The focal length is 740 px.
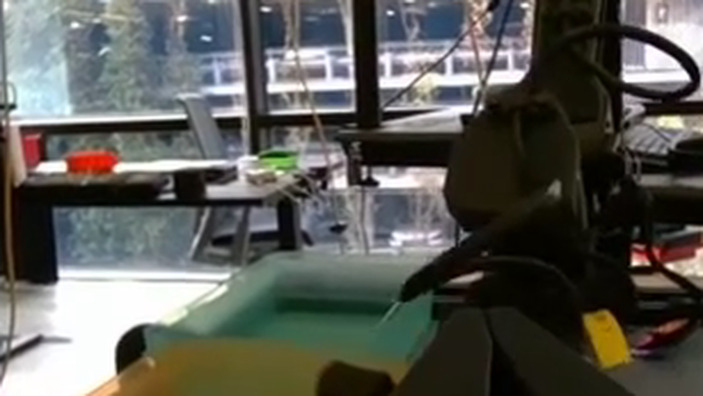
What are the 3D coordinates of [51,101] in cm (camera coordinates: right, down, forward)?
(-146.6, -47.2, 377.9)

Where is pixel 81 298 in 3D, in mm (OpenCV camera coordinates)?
(-1266, 478, 3602)

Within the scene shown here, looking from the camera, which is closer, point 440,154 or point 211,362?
point 211,362

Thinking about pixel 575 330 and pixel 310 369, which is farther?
pixel 310 369

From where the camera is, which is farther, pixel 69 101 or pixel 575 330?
pixel 69 101

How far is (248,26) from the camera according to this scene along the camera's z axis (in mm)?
3467

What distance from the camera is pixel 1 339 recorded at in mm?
2979

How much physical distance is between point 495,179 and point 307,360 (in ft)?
0.75

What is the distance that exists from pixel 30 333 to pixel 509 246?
10.623ft

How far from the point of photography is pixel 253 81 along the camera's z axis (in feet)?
11.54

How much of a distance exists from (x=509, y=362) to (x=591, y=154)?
34.4 cm

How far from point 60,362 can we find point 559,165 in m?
2.86

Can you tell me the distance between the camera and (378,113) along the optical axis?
1.39 m

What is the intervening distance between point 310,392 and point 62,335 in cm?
291.5

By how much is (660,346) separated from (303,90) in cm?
295.0

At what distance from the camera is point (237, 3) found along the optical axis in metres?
3.46

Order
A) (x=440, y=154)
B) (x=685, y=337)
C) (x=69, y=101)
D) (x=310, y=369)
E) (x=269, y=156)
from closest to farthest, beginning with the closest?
1. (x=310, y=369)
2. (x=685, y=337)
3. (x=440, y=154)
4. (x=269, y=156)
5. (x=69, y=101)

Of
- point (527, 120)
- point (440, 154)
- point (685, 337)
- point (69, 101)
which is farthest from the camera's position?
point (69, 101)

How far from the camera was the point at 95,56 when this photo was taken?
3689mm

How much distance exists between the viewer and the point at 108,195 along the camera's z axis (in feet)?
7.45

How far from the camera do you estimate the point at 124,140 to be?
3678 mm

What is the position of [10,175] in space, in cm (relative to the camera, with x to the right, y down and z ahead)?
(-101.4, -6.7, 230.0)

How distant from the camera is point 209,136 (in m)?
3.16
